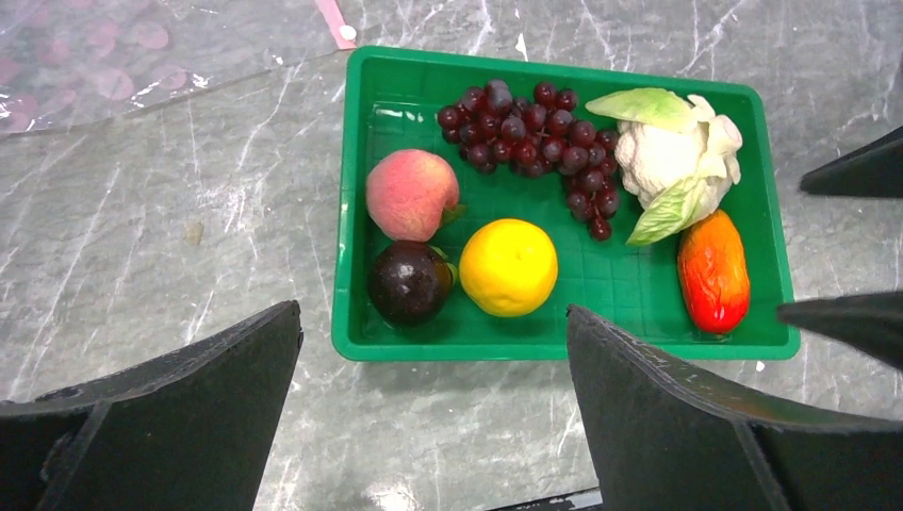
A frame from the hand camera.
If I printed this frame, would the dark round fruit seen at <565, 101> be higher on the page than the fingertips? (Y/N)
Y.
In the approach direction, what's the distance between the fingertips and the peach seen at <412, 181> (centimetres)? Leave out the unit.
17.5
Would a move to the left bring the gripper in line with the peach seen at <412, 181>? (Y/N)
Y.
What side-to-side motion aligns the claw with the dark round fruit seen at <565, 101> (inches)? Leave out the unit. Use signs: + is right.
4.0
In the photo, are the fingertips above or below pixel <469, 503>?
Above.
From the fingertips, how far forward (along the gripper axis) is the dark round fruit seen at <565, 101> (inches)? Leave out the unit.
10.6
